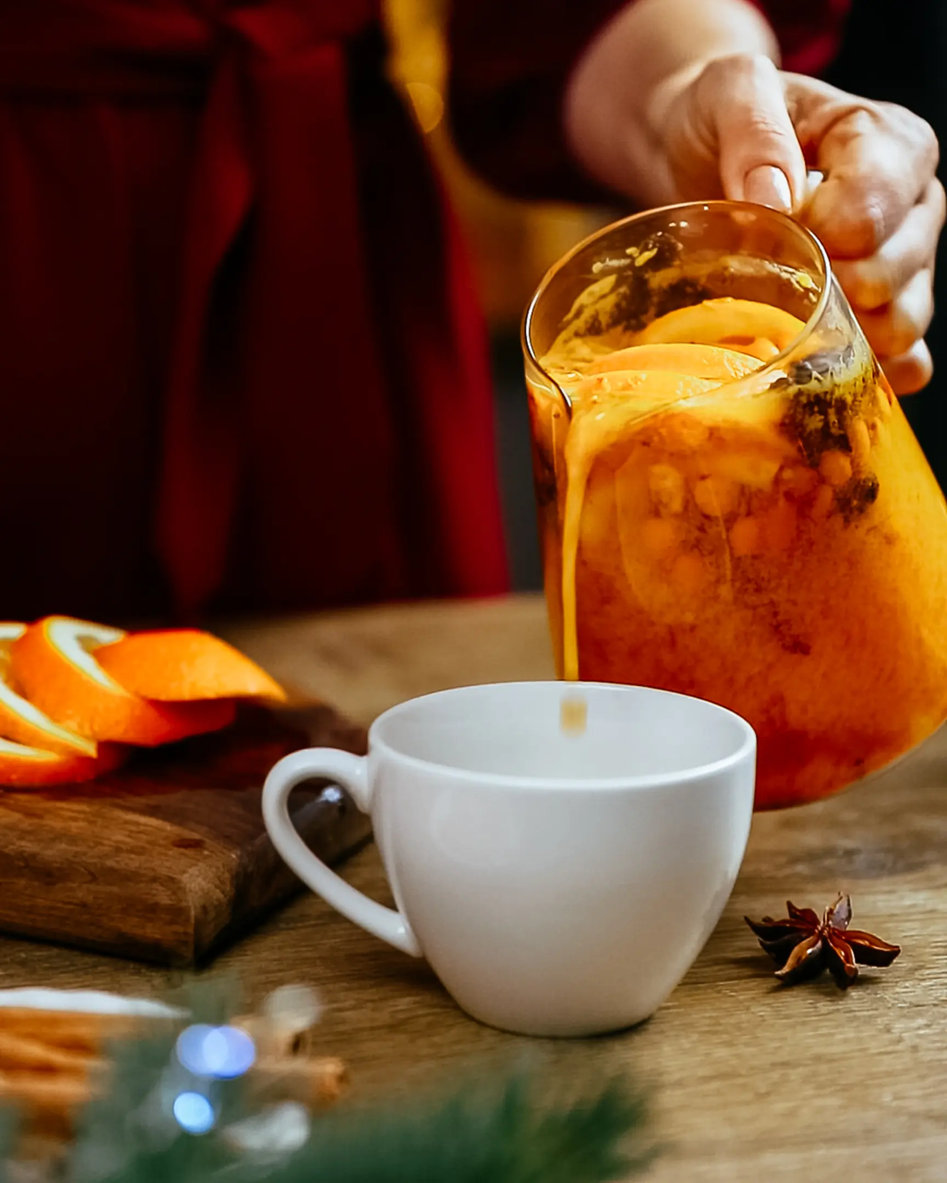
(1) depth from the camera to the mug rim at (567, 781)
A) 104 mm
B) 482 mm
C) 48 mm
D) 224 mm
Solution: B)
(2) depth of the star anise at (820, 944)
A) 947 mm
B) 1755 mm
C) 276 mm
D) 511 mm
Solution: D)
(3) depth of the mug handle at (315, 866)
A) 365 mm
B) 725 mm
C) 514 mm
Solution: C)
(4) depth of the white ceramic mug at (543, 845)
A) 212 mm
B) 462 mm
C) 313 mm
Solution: B)
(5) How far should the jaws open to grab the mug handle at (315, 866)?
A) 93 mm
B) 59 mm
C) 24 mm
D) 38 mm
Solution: C)
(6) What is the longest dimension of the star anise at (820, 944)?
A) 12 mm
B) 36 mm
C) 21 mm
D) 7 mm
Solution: B)
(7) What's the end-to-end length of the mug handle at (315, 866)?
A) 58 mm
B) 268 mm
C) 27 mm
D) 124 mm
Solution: A)
